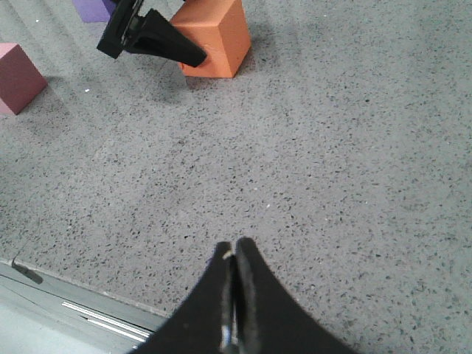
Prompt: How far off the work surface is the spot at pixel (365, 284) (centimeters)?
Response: Its height is 0.0 cm.

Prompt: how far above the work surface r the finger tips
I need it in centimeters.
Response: The drop is 10.2 cm.

